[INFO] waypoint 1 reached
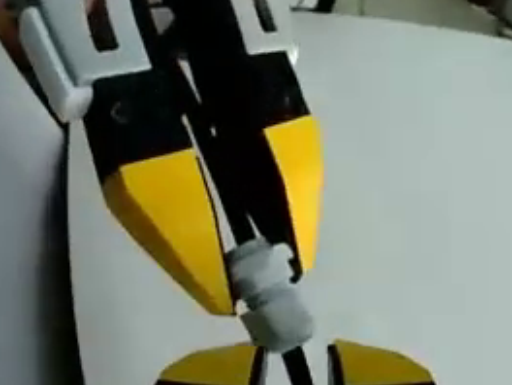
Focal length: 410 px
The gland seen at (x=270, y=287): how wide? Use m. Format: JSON {"answer_m": 0.017}
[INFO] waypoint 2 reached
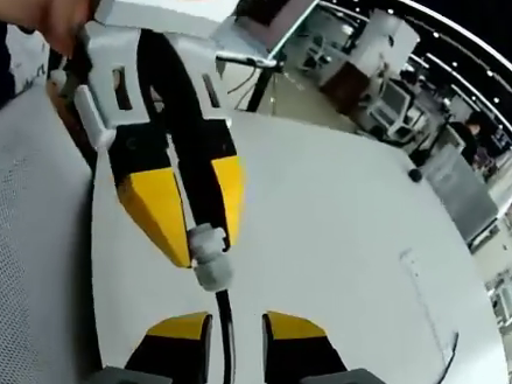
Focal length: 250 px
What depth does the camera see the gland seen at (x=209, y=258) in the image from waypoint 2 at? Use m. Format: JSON {"answer_m": 0.116}
